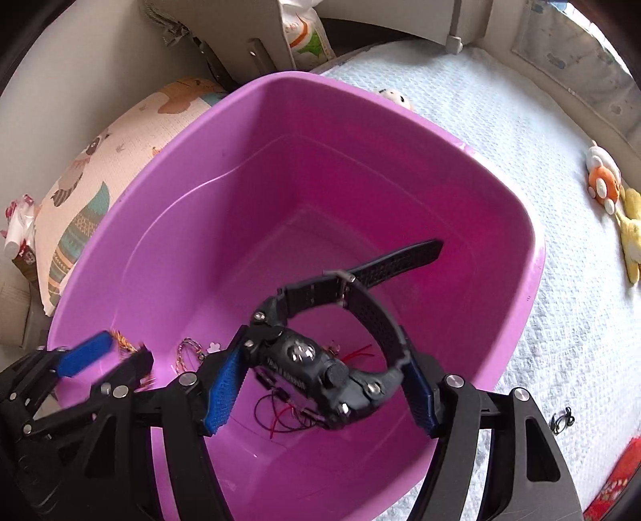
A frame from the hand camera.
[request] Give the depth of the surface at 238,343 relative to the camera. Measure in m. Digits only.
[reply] 0.099
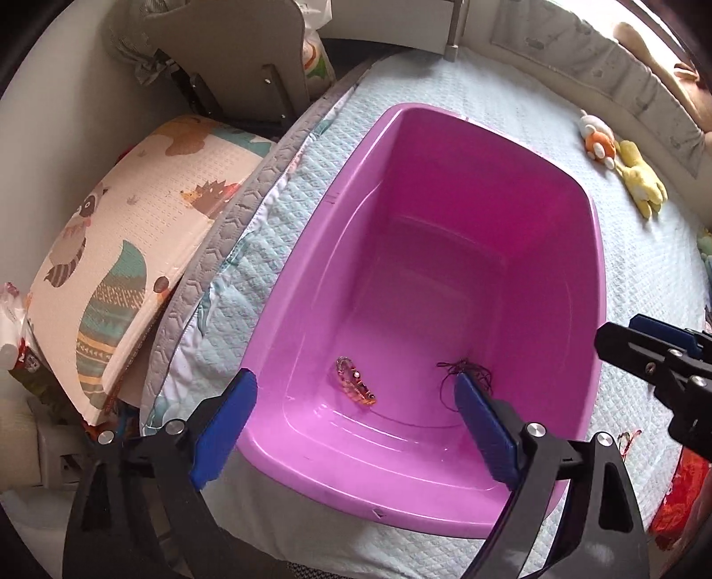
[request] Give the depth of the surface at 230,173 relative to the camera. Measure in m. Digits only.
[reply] 0.472
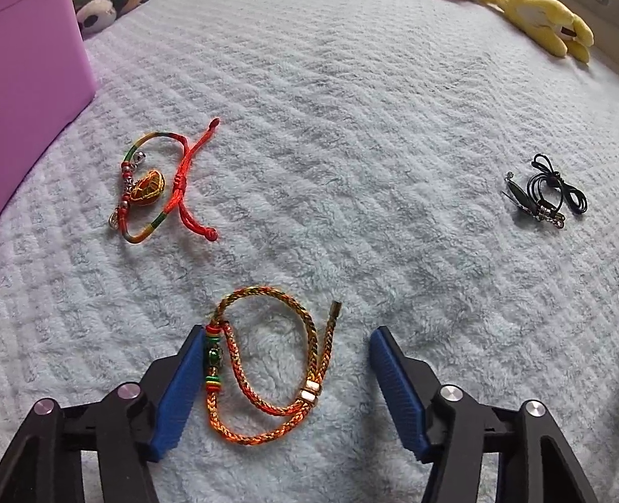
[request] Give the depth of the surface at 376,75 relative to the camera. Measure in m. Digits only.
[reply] 0.194
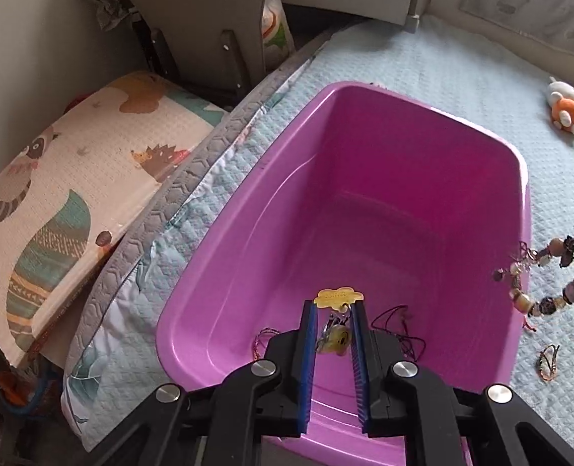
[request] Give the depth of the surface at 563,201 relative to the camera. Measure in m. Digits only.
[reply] 0.443
